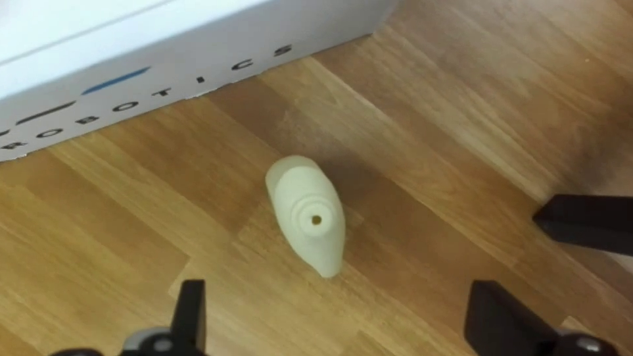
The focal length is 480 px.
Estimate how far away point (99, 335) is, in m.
0.292
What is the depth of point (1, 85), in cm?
16.4
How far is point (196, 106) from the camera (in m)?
0.273
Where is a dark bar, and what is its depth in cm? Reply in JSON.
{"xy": [609, 227], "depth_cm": 21.2}
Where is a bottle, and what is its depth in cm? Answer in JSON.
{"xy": [304, 203], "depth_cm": 19.6}
